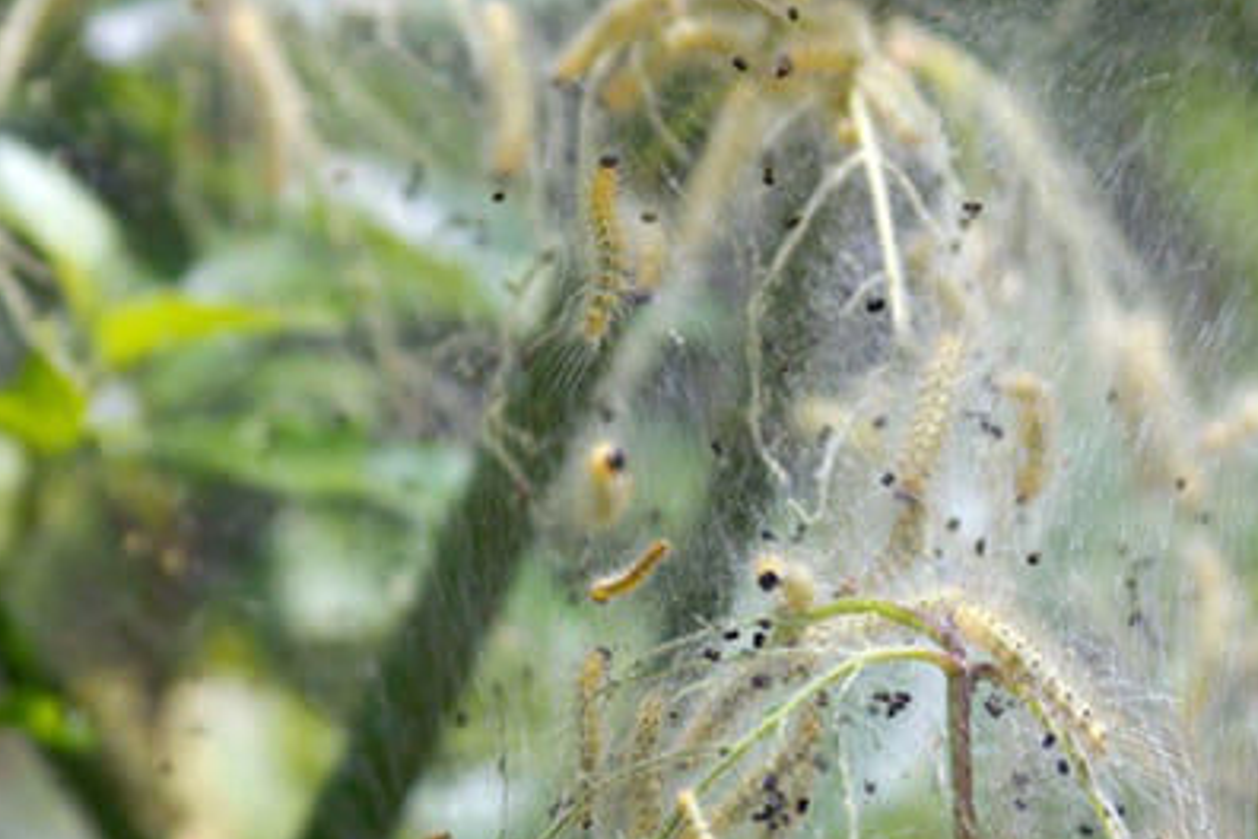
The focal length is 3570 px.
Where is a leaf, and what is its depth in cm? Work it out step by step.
Pixel: (169, 325)
Opposite edges: (93, 335), (277, 316)
Span in the image = sqrt((277 - 93)**2 + (335 - 316)**2) = 185 px
Actual span ~ 1.5 cm
Distance from the camera = focal length * actual span / span in the image = 3570 * 1.5 / 185 = 28.9 cm
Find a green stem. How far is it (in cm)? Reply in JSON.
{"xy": [424, 675], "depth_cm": 27.7}
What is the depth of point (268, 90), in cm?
30.5
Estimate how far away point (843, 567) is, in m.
0.236
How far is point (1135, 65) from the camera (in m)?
0.270
